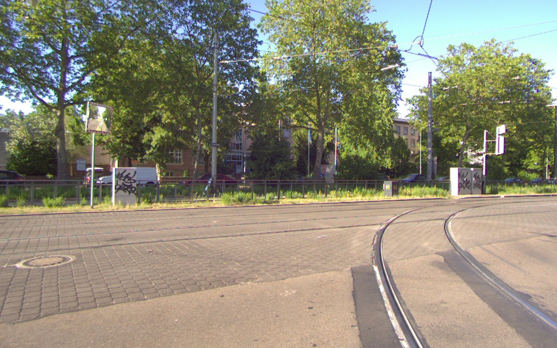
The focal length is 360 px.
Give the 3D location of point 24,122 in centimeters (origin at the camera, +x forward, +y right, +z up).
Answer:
(3484, -2609, 508)

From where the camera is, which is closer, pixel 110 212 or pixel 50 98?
pixel 110 212

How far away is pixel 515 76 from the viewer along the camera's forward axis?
38727 mm

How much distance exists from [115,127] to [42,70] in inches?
603

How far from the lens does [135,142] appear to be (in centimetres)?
4652

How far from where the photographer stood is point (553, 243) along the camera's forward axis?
7.59 metres

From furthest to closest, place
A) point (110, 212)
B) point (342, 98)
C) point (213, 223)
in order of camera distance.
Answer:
point (342, 98) > point (110, 212) > point (213, 223)

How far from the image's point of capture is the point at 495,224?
9.72m

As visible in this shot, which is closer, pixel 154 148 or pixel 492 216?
pixel 492 216

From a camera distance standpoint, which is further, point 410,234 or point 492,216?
point 492,216

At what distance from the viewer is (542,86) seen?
147 feet

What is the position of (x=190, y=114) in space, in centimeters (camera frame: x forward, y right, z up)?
(4113, -1027, 670)

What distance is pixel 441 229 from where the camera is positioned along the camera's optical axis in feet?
28.3

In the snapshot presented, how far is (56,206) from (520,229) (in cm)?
1271

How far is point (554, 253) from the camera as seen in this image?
662 centimetres

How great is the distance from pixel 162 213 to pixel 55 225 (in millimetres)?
2830

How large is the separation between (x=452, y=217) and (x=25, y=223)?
1118 cm

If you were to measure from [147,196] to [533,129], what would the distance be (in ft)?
186

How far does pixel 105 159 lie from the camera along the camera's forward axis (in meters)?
61.5

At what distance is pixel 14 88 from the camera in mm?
24390

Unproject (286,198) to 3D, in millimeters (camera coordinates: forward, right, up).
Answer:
(15336, 309, -987)

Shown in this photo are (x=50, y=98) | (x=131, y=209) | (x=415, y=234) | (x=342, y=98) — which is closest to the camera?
(x=415, y=234)

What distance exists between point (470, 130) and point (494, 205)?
32240mm
